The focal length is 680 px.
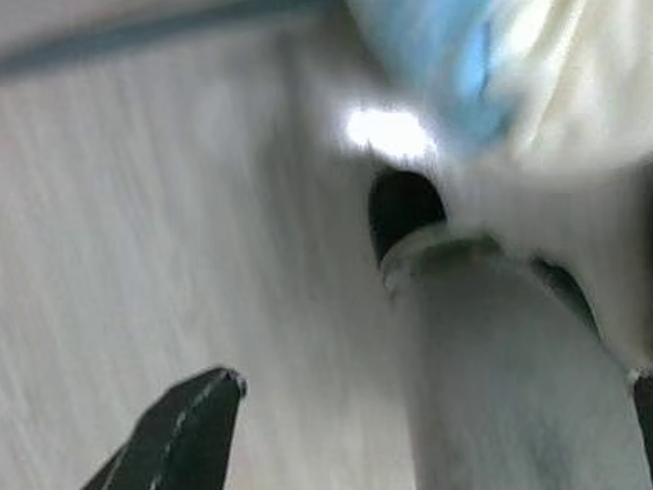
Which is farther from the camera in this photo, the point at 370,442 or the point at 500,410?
the point at 370,442

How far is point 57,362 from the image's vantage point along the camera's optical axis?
0.65m

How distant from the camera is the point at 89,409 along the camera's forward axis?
2.157 ft

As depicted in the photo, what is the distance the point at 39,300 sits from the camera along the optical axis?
641 mm

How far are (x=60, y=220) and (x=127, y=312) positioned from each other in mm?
99

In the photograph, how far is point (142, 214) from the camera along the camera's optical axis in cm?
61.8

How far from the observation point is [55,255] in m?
0.63

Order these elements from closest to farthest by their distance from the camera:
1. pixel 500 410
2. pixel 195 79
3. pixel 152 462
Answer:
1. pixel 152 462
2. pixel 500 410
3. pixel 195 79

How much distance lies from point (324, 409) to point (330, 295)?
112 millimetres

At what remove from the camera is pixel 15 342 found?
0.65 metres

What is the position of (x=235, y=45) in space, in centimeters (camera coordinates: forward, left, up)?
(58.0, 7.4, 16.5)

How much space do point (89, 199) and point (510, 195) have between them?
37.0 centimetres

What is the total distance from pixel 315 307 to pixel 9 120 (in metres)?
0.31

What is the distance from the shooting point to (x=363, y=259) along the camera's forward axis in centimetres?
61.6

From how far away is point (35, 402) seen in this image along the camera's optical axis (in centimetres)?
66.0

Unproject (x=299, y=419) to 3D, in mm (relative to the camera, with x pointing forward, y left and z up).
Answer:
(647, 26, -166)

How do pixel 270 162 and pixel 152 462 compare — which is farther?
pixel 270 162

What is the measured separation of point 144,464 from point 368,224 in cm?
53.2

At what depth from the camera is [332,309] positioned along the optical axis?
0.62 metres

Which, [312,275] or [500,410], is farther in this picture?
[312,275]

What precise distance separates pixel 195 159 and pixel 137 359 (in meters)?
0.20

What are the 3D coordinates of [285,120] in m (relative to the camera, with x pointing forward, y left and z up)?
(0.590, 0.034, 0.106)

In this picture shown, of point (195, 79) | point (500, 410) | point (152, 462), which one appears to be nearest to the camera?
point (152, 462)
